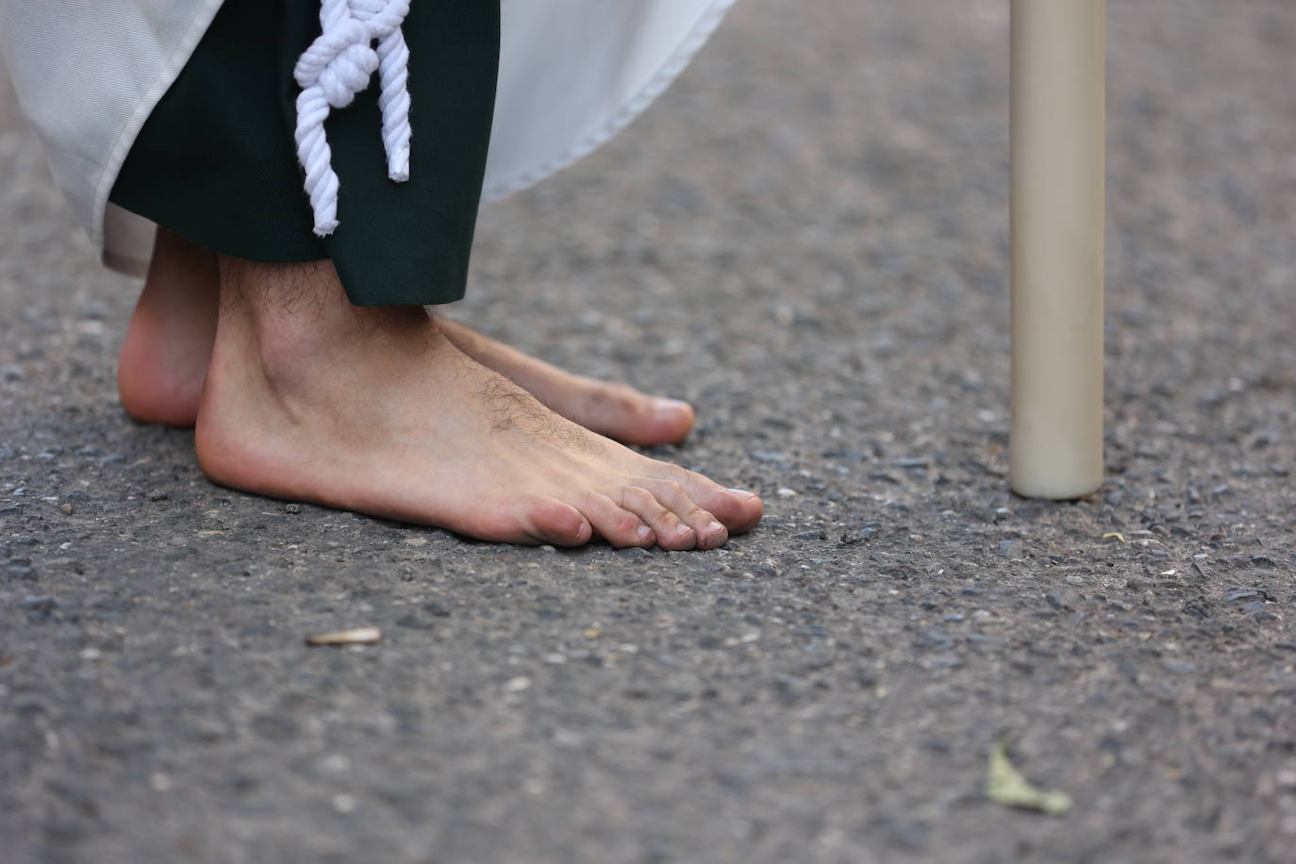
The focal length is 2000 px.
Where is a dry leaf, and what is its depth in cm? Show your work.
Position in the image: (1021, 787)
Edge pixels: (990, 769), (1063, 814)
Span in pixels = sqrt((1063 - 990)^2 + (814 - 769)^2) = 86 px
Real span: about 3.3 cm
Distance = focal length * real span / span in pixels = 2000 * 3.3 / 86 = 76.7 cm
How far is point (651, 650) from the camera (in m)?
0.845
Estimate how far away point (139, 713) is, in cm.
78.7
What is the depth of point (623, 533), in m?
0.927
